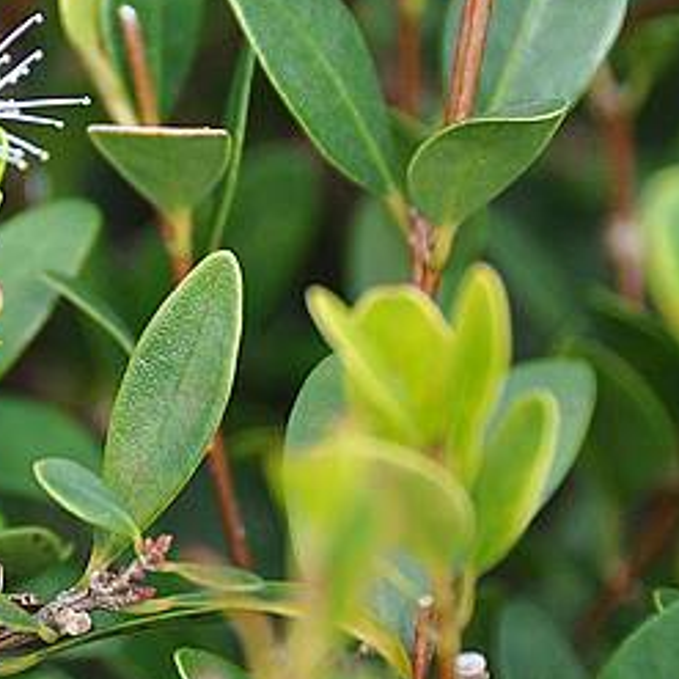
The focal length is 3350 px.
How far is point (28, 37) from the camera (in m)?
0.267
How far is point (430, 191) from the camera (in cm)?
21.6
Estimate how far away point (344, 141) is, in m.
0.222
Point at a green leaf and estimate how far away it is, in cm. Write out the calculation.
Position in the image: (174, 391)
Opposite edges: (97, 559), (226, 254)
Size in the image = sqrt((226 - 97)**2 + (559 - 254)**2) = 331 px
Real size ~ 2.0 cm
Depth = focal length * real size / size in the image = 3350 * 2.0 / 331 = 20.2 cm
